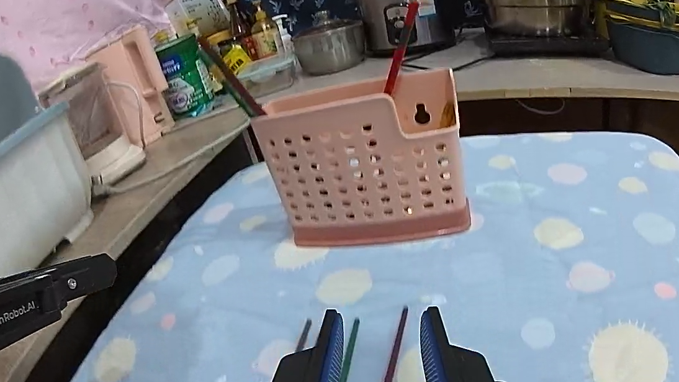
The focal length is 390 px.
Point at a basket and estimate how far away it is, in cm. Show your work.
Pixel: (366, 167)
Endpoints: (273, 181), (460, 147)
Apparent span = √((460 - 273)² + (181 - 147)²) = 190 px
Real span ≈ 17.8 cm
Distance = focal length · real span / apparent span = 390 · 17.8 / 190 = 36.5 cm
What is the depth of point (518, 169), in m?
0.434
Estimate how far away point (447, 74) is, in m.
0.332
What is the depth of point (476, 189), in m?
0.420
